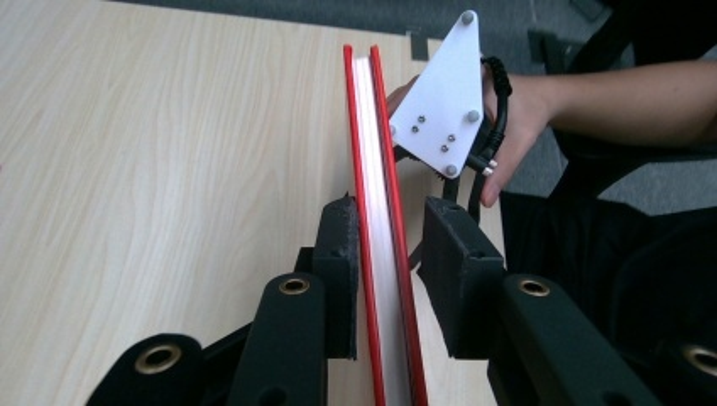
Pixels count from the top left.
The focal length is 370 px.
Distance from the point at (x=273, y=386) to the point at (x=34, y=32)? In m, please. Tell me briefly. The point at (x=34, y=32) and the point at (x=273, y=386) sit about 0.563 meters from each other.
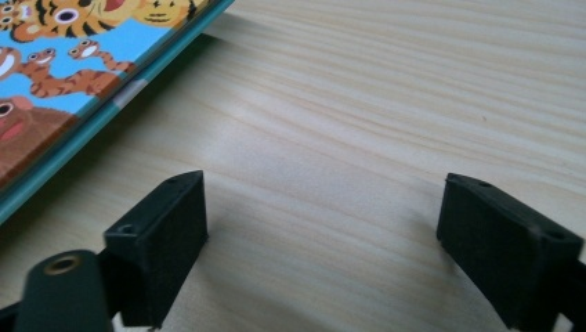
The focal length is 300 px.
Distance from the point at (x=424, y=213) to the point at (x=69, y=123)? In m, please. Tell me briefly. The point at (x=69, y=123) and the point at (x=424, y=213) sit about 0.116 meters from each other.
